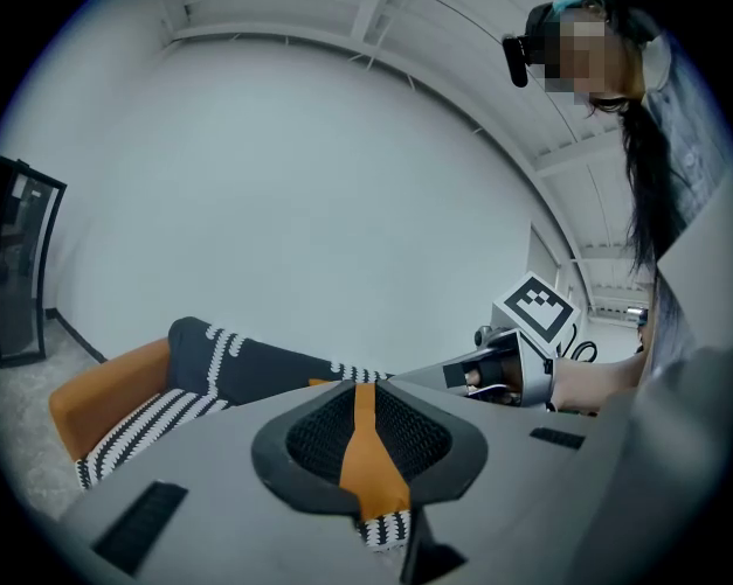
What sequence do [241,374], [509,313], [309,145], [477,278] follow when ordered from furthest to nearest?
1. [477,278]
2. [309,145]
3. [241,374]
4. [509,313]

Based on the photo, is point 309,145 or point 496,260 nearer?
point 309,145

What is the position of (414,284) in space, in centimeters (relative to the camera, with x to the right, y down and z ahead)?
(26.0, -4.5, 94.0)

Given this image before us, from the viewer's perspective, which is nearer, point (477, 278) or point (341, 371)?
point (341, 371)

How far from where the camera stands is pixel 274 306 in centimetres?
75.4

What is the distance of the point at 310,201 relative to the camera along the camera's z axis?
2.555ft

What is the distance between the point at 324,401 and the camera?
0.080 metres

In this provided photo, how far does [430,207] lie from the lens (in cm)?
94.6

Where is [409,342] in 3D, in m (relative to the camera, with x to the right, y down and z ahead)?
(0.242, 0.282, 0.953)

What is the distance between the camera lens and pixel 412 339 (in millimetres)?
956

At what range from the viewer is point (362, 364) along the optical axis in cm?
88.5

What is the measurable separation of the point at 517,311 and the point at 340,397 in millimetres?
148

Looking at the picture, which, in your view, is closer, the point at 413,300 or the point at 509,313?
the point at 509,313

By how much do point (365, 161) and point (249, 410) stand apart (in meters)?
1.085

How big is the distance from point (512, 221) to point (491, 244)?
0.414 metres

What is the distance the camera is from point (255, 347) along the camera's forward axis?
0.692m

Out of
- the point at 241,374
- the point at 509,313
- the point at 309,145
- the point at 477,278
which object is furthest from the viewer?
the point at 477,278

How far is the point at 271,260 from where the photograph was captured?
2.449ft

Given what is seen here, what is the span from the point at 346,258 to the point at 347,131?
75.3cm

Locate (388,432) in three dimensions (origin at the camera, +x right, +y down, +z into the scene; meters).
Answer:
(0.013, 0.084, 0.089)

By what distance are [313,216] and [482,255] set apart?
1.088 m

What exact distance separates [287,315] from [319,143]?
0.916 meters

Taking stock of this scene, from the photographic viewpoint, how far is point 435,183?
37.35 inches
